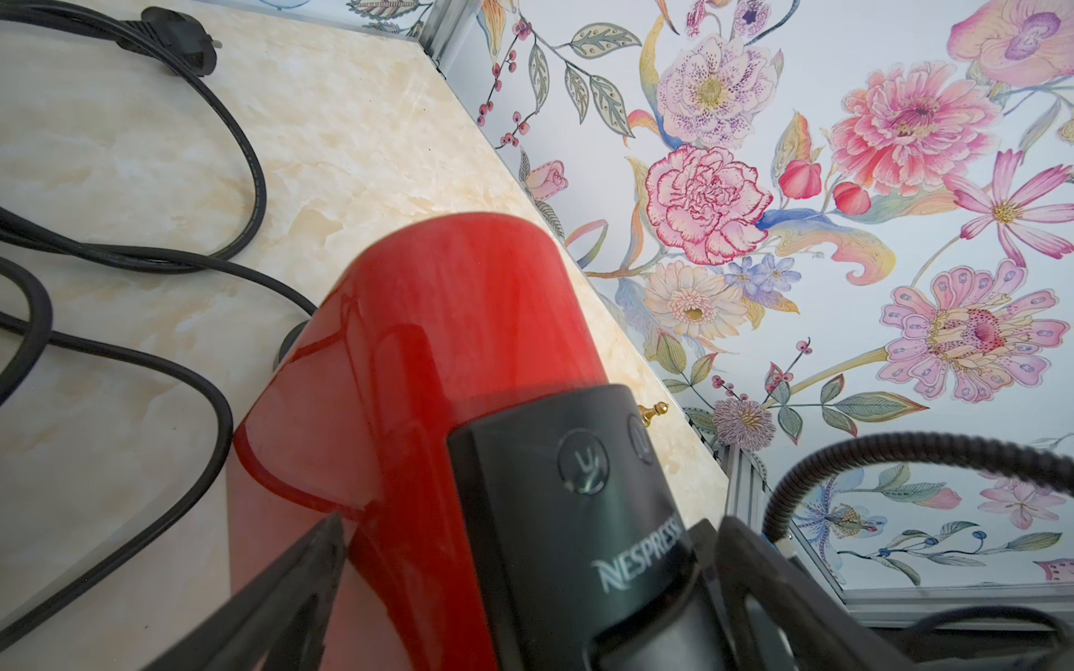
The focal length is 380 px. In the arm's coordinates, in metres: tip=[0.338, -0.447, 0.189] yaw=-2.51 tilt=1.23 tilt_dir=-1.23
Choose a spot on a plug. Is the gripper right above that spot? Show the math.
Plug: at (173, 29)
Where the gripper would land: (532, 539)
Offset right in the picture: about -0.202 m
Offset up in the picture: about 0.286 m
Picture right, in the arm's axes = (cos(yaw), sin(yaw)) = (cos(-2.51), sin(-2.51)) = (-0.807, -0.590)
Picture up, in the arm's axes = (-sin(yaw), cos(yaw)) = (0.590, -0.807)
Move = offset right * picture right + offset up * picture up = -0.202 * (-0.807, -0.590) + 0.286 * (0.590, -0.807) = (0.332, -0.112) m
Target = tip + move = (0.338, -0.447) + (0.332, -0.112) = (0.670, -0.559) m
Length of the move = sqrt(0.332^2 + (-0.112)^2) = 0.350 m
Lined up (within 0.02 m)? 0.350 >= 0.02, so no
